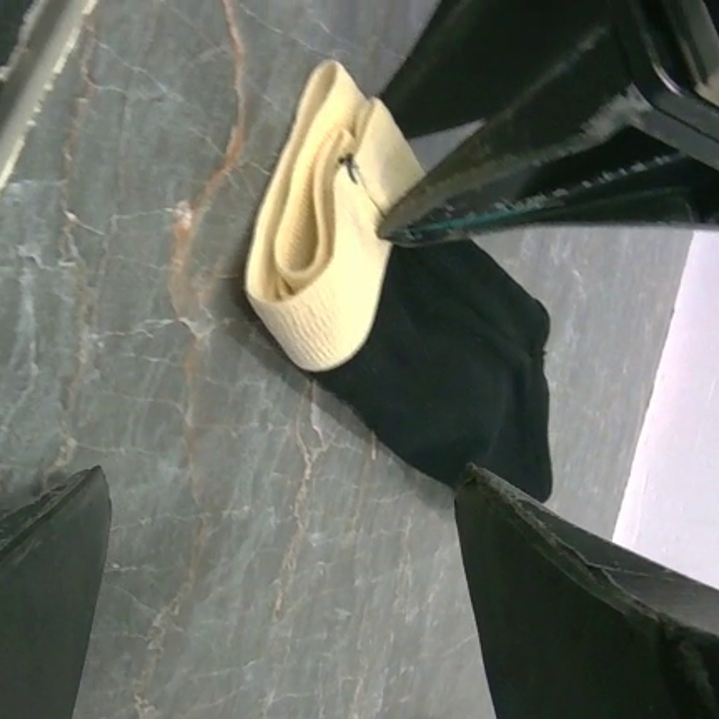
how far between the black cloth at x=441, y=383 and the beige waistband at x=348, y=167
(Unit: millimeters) 83 mm
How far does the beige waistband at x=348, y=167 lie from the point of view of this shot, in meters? 0.186 m
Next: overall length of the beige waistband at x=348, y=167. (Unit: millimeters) 72 mm
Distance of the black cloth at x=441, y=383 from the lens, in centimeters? 23.7 cm
